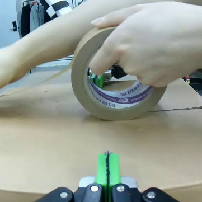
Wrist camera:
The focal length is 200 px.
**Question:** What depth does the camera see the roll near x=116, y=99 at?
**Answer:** 25.7 centimetres

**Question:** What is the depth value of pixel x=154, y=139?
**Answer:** 20.0 centimetres

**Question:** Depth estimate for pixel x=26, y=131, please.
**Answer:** 22.5 centimetres

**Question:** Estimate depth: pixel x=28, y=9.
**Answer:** 323.7 centimetres

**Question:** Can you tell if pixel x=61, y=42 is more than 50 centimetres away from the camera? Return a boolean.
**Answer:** false

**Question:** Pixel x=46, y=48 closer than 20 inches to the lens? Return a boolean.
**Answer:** true

